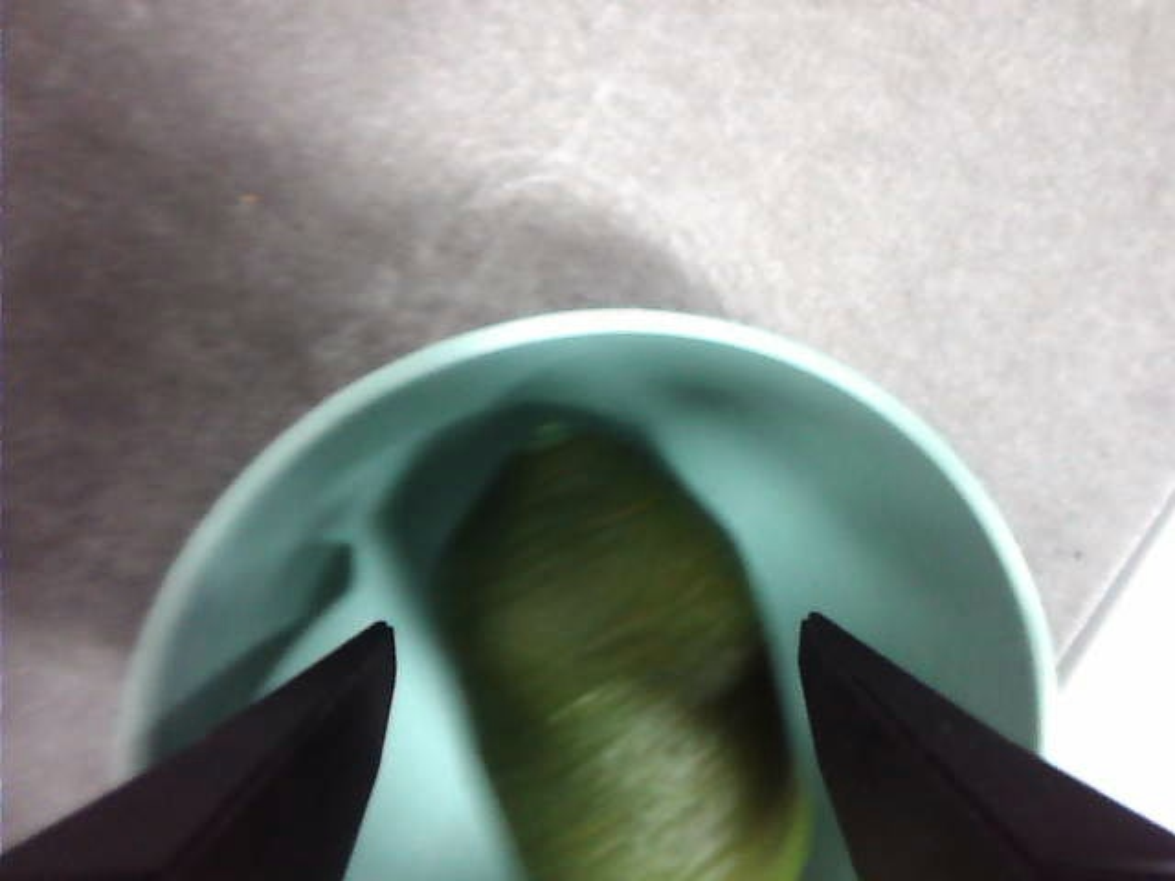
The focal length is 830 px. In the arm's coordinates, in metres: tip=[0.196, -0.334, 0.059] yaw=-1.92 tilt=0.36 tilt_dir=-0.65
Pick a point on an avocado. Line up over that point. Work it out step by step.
Avocado: at (617, 669)
Going straight down, the gripper lands at: (608, 641)
Offset right in the image ≈ 0.000 m
Offset up in the image ≈ 0.000 m
Image right, in the arm's axes = (cos(yaw), sin(yaw)) = (cos(-1.92), sin(-1.92)) = (-0.342, -0.940)
Image up, in the arm's axes = (-sin(yaw), cos(yaw)) = (0.940, -0.342)
Move = offset right · image right + offset up · image up = 0.000 · (-0.342, -0.940) + 0.000 · (0.940, -0.342) = (0.000, 0.000) m
Goal = tip + move = (0.196, -0.334) + (0.000, 0.000) = (0.196, -0.334) m
Length of the move = √(0.000² + 0.000²) = 0.000 m
Lined up already (within 0.02 m)? 0.000 < 0.02, so yes
